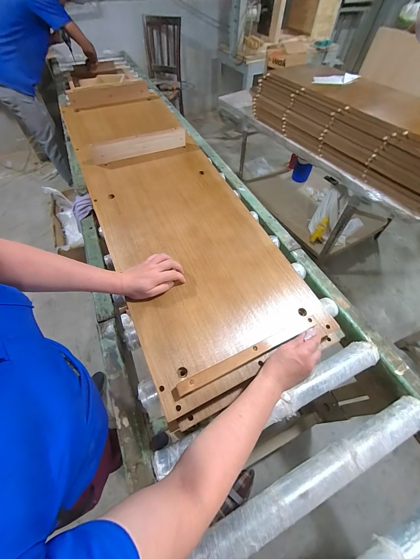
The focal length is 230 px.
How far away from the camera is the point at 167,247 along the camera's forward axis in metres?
0.583

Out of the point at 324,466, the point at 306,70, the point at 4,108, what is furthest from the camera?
the point at 4,108

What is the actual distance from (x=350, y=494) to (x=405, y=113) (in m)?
1.656

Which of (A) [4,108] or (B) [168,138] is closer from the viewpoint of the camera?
(B) [168,138]

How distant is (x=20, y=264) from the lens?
13.92 inches

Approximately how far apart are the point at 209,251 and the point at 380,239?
6.210 ft

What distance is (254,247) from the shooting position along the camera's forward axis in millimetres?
592

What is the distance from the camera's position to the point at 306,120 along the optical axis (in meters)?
1.151

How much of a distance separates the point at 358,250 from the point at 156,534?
1879 mm

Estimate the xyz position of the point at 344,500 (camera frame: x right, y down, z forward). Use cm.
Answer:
(59.6, 98.1, 100.2)

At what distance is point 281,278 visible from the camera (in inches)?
21.66

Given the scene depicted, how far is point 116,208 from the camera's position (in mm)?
641

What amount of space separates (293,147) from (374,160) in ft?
1.608

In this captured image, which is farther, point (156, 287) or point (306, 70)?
point (306, 70)

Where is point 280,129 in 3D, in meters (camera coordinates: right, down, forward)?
(0.418, -0.887, 1.335)

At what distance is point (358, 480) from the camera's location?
104.2 centimetres

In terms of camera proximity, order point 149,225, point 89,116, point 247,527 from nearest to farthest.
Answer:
1. point 247,527
2. point 149,225
3. point 89,116

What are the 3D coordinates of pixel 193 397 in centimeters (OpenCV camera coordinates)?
(-3.0, 21.6, 41.5)

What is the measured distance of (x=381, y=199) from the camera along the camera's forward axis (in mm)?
1004

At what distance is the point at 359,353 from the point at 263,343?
31.7 centimetres

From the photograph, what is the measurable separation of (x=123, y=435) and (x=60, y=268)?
0.373 m

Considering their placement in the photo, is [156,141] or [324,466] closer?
[324,466]

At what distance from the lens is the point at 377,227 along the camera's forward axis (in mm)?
1703
